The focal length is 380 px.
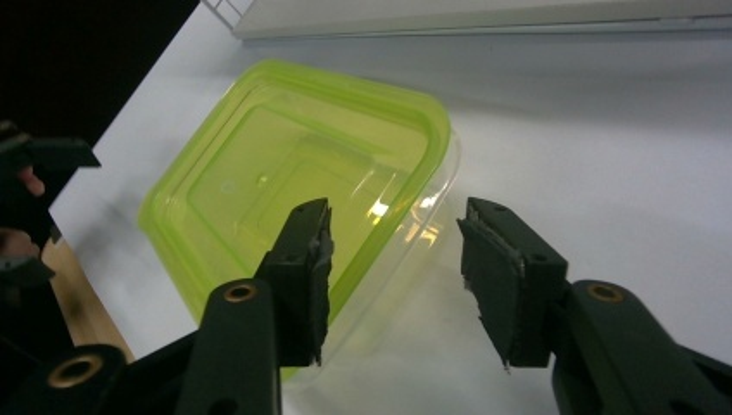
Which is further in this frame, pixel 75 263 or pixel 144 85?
pixel 144 85

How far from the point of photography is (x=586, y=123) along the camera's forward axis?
0.477ft

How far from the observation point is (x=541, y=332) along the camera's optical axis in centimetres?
7.4

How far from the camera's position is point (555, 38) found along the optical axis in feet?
0.555

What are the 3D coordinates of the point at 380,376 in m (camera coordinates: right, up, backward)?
(0.006, -0.066, -0.147)

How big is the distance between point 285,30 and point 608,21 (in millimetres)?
223

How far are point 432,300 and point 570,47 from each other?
4.92 inches

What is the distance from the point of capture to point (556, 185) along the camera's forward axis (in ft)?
0.464

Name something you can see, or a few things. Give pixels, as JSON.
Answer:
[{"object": "lime-green lid", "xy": [285, 173]}]

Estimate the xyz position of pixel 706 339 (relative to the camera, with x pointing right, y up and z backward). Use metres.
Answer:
(0.093, -0.036, -0.102)

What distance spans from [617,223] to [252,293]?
0.393 ft

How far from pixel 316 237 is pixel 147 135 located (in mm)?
372

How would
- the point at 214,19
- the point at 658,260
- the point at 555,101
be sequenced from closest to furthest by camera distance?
the point at 658,260
the point at 555,101
the point at 214,19

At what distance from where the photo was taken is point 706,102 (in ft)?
0.415

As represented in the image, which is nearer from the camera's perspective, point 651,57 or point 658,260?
point 658,260

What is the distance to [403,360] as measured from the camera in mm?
144

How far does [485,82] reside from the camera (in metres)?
0.180

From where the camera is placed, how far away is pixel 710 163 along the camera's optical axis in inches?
4.67
